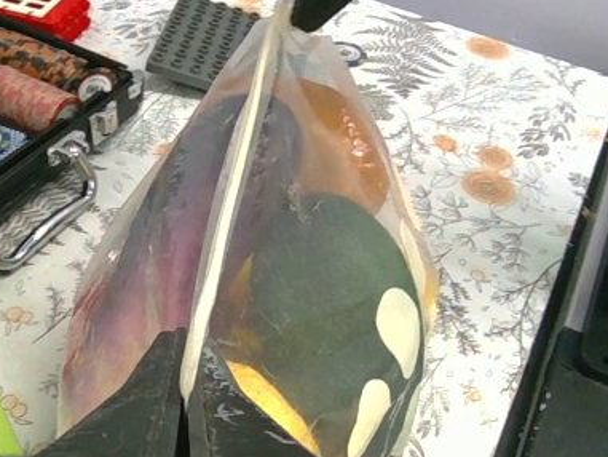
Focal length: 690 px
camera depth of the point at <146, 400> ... 0.10 m
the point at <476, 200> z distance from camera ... 0.53 m
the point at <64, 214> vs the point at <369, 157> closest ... the point at <369, 157>
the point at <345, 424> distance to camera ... 0.21 m
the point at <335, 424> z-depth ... 0.20 m
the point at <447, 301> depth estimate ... 0.45 m
